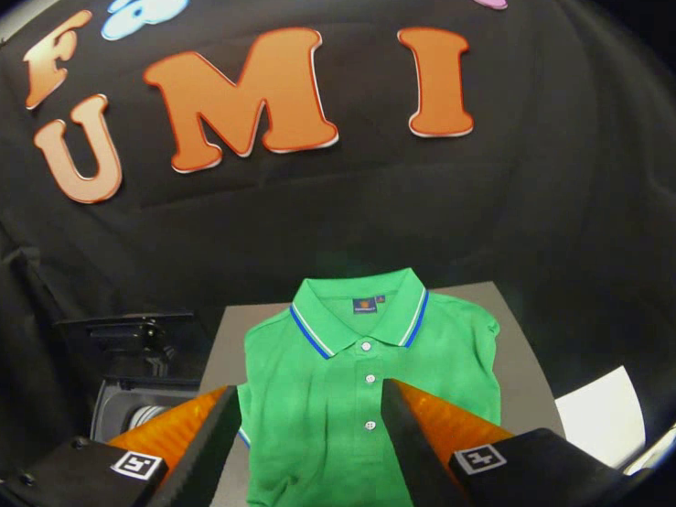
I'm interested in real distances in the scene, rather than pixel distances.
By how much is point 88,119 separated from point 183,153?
1.054 feet

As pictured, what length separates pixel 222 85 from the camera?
0.500 m

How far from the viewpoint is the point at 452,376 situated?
0.927ft

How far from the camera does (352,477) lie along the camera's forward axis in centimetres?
19.3

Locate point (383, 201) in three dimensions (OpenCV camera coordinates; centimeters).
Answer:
(10.5, -13.5, 66.9)

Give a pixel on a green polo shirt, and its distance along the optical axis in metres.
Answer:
(358,404), 0.264 metres

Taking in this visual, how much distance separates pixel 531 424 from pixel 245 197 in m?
0.694

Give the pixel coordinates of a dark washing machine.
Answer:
(134, 368)

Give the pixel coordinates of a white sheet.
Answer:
(600, 418)

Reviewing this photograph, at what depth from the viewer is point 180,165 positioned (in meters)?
0.588

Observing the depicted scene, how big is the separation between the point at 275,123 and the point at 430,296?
0.479m

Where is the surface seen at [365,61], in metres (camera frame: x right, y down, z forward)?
(0.068, -0.454, 0.496)

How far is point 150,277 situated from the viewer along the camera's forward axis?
0.760 metres

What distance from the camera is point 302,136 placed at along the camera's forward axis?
1.908 ft

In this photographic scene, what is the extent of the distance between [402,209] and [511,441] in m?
0.645

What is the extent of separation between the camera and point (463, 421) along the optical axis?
10.2 cm

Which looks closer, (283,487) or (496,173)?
(283,487)

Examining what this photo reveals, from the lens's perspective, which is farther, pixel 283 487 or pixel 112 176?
pixel 112 176

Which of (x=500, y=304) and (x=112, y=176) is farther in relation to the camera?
(x=112, y=176)

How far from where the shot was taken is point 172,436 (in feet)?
0.273
